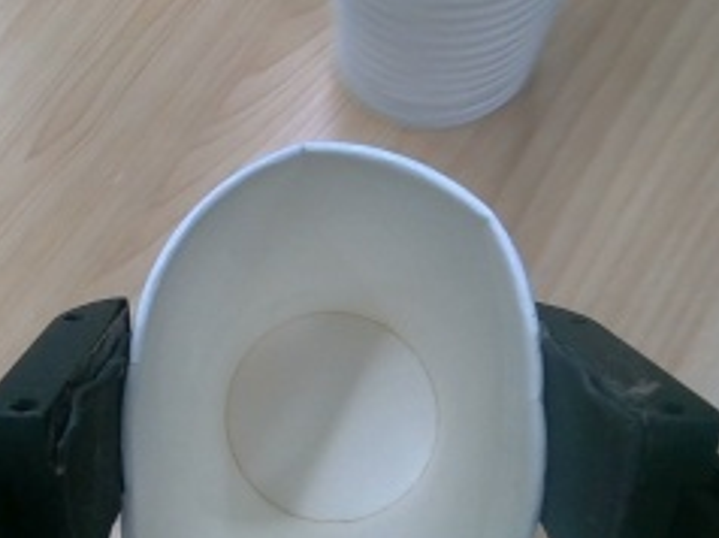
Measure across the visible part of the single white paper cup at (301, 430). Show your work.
Actual size ~ 6.1 cm
Edges: (125, 430), (542, 430)
Apparent size = 542 - 125 = 417 px
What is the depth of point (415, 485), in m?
0.131
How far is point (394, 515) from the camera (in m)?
0.128
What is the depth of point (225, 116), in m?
0.244
